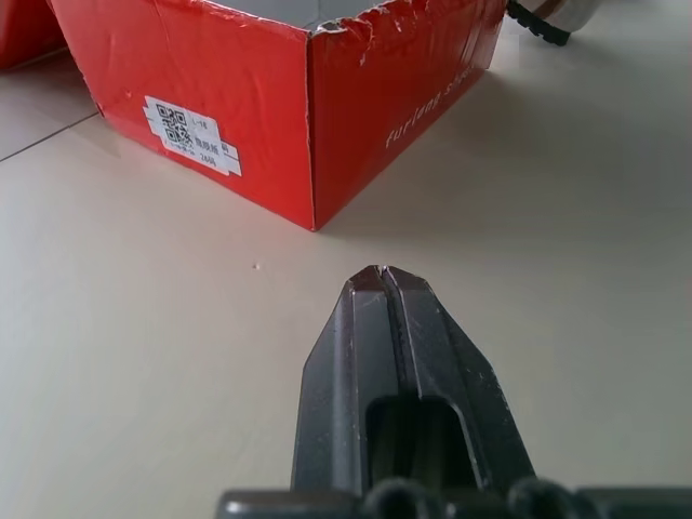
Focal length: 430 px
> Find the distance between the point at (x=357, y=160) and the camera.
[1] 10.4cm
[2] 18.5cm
2
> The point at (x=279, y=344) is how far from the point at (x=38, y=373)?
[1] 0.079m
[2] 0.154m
1
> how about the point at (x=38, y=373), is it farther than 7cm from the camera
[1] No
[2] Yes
2
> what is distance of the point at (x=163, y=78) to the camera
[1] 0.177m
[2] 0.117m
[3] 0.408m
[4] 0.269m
1
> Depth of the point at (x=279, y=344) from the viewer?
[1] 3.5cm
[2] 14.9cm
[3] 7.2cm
2
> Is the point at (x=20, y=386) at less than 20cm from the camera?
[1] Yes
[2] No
1
